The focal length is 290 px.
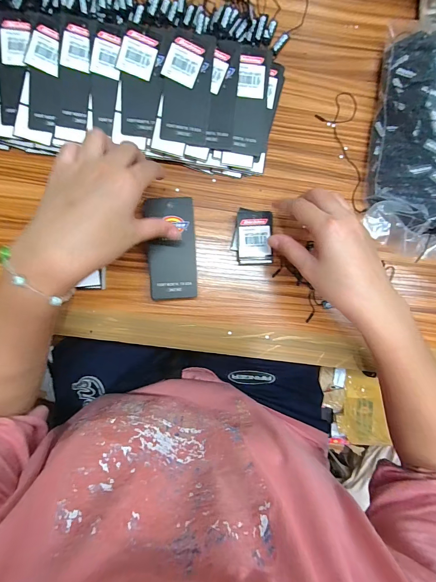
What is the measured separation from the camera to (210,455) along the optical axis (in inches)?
10.23

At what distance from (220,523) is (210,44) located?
16.82 inches

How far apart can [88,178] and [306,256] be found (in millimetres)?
191

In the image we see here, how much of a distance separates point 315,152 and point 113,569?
40.7 centimetres

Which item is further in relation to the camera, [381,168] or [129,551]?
[381,168]

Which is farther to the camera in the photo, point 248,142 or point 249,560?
point 248,142

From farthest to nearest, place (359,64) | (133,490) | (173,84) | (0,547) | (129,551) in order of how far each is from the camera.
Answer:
1. (359,64)
2. (173,84)
3. (133,490)
4. (129,551)
5. (0,547)

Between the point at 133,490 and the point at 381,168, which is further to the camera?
the point at 381,168

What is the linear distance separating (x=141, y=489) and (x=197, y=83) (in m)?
0.374

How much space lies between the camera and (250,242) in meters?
0.328

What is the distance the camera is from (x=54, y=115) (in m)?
0.300

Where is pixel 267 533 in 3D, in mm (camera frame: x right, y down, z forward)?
(33, 162, 196)

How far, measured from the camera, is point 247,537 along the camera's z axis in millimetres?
194

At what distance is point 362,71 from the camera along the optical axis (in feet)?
1.144

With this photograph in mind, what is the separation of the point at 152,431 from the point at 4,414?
0.136 metres

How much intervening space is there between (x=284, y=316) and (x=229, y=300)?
0.066 metres

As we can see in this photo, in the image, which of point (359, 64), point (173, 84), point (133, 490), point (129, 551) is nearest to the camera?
point (129, 551)

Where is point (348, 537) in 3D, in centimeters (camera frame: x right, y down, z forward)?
(9.6, 18.2, 21.8)

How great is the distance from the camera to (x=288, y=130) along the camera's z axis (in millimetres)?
346

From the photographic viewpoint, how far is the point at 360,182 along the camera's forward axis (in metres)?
0.350

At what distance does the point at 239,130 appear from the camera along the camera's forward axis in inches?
12.57

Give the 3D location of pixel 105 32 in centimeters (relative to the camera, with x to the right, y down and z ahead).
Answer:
(-11.4, -26.2, 29.9)

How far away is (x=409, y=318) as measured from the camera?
253mm
